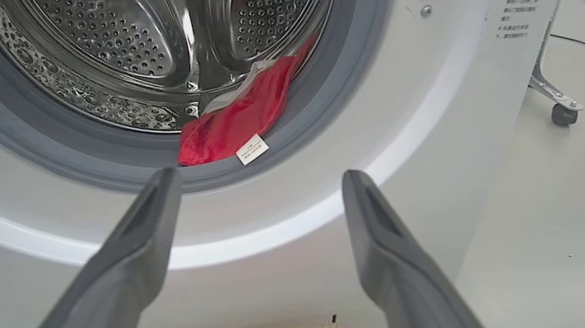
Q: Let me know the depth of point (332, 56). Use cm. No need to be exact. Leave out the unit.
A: 28
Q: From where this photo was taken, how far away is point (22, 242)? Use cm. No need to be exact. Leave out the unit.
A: 31
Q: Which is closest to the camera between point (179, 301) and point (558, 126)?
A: point (179, 301)
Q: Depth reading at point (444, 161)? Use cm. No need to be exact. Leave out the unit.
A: 34
